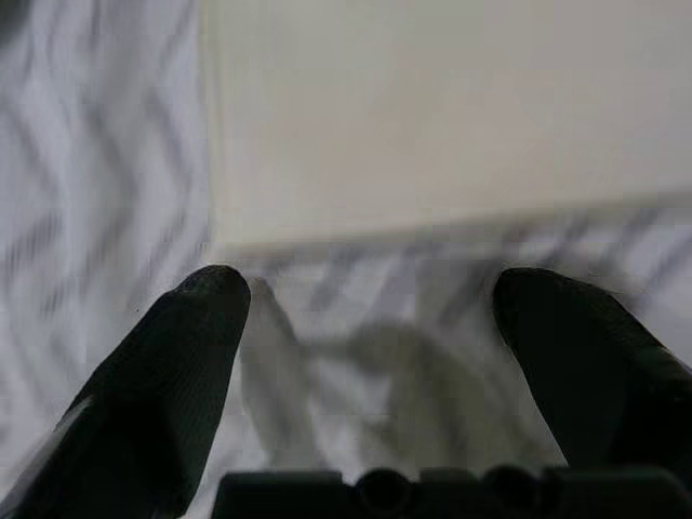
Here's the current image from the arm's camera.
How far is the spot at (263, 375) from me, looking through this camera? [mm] 116 mm.
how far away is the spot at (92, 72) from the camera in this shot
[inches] 5.0 in.
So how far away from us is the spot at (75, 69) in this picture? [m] 0.128 m.
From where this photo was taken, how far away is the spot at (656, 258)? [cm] 9.1 cm.
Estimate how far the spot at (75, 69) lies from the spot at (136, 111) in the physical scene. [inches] 1.0 in.
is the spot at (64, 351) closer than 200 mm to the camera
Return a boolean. True
